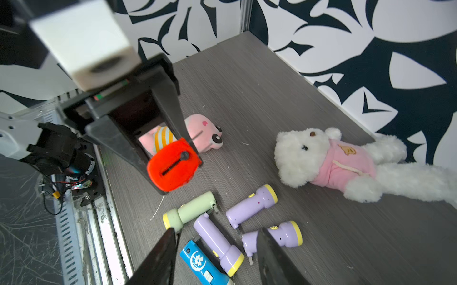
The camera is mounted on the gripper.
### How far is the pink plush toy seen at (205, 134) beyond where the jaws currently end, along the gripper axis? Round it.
Approx. 30 cm

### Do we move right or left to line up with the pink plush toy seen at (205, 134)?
Left

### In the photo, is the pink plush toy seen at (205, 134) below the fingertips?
No

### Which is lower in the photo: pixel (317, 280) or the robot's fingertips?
Pixel (317, 280)

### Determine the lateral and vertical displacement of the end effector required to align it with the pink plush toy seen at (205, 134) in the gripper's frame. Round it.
4 cm left; 7 cm down

